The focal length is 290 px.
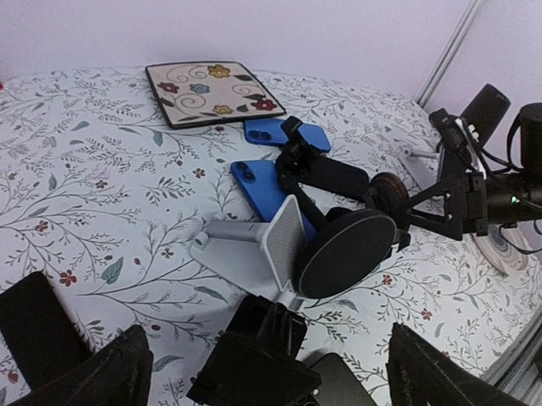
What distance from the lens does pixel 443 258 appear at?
15.20 inches

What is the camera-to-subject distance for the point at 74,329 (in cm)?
19.9

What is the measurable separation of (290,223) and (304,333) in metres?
0.110

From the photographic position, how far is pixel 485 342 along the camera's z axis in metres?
0.299

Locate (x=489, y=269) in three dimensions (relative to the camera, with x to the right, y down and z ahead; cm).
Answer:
(39.6, 12.6, 40.1)

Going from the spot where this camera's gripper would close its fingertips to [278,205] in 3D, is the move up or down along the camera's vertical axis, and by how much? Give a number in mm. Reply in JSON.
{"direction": "up", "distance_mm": 43}

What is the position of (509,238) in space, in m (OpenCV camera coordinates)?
(0.517, 0.084, 0.467)

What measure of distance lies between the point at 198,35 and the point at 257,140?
287 millimetres

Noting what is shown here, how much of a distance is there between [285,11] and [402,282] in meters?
0.558

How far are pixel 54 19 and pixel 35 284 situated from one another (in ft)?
1.604

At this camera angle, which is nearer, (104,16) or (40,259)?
(40,259)

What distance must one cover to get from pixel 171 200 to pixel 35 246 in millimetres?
170

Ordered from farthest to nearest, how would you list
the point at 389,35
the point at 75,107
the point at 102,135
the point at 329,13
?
the point at 389,35
the point at 329,13
the point at 75,107
the point at 102,135

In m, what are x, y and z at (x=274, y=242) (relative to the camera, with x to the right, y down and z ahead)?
(0.005, 0.035, 0.230)

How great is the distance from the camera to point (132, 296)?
0.799ft

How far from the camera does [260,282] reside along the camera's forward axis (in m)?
0.285

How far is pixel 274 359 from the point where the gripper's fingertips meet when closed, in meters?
0.070

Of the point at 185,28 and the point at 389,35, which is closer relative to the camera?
the point at 185,28

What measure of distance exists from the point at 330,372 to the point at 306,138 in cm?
35.8

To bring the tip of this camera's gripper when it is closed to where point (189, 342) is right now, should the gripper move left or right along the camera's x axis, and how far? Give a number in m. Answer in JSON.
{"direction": "left", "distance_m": 0.071}

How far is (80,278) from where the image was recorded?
0.774ft

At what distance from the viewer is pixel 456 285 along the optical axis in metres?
0.356

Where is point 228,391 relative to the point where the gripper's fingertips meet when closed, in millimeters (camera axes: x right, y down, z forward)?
(-31, 93, 90)

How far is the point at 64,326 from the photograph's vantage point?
0.196 meters

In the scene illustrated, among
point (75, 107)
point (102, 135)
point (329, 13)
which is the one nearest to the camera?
point (102, 135)

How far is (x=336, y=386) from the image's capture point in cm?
22.2

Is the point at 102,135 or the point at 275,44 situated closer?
the point at 102,135
